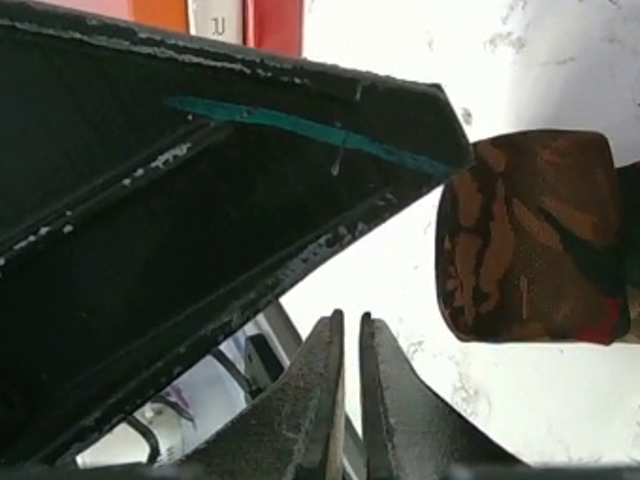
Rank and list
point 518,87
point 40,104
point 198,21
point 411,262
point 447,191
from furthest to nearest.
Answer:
point 198,21, point 411,262, point 518,87, point 447,191, point 40,104

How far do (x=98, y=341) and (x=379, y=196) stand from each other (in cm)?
4.3

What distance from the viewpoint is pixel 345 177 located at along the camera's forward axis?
0.105 metres

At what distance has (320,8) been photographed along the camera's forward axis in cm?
26.9

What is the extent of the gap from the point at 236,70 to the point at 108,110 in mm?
17

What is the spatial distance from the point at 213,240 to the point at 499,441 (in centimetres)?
15.9

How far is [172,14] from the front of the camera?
275 mm

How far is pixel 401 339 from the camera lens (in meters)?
0.276

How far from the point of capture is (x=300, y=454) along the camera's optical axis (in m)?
0.081

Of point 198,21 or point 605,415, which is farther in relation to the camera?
point 198,21

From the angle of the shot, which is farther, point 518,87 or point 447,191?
point 518,87

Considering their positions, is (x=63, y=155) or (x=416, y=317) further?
(x=416, y=317)

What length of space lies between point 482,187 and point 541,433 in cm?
10.0

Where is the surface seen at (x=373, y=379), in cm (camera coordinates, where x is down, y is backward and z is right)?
(2.0, -10.6, 0.8)

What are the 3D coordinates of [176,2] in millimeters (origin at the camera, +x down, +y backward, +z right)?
(-87, -273, -53)

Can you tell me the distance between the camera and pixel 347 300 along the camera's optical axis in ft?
1.033

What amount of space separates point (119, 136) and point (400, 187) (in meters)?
0.039

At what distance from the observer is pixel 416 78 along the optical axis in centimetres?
22.1

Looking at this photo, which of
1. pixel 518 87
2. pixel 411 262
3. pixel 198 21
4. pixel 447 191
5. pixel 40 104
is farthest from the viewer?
pixel 198 21

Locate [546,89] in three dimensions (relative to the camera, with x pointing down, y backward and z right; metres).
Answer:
(-0.036, -0.171, 0.054)

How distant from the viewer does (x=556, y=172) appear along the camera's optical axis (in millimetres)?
136

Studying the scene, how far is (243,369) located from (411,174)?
1.192 feet

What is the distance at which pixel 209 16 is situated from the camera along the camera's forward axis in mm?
277
